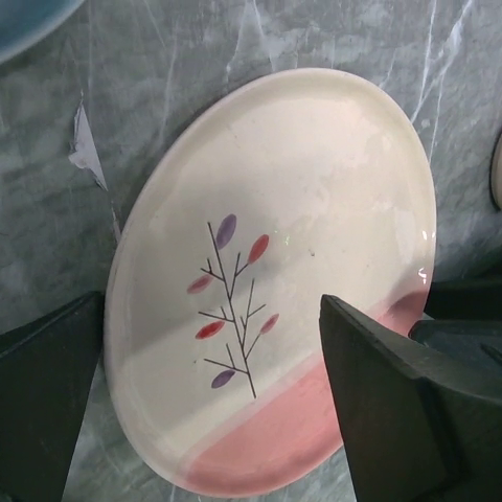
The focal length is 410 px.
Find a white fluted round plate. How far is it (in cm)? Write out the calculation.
Location: (291, 198)
Edges: (150, 466), (381, 91)
Apparent size = sqrt((381 - 150)^2 + (466 - 91)^2) = 440 px
Real size ≈ 19.9 cm
Distance from the camera = focal length * real size / apparent size = 410 * 19.9 / 440 = 18.5 cm
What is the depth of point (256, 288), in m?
0.187
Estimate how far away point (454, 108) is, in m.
0.260
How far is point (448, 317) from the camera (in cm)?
27.2
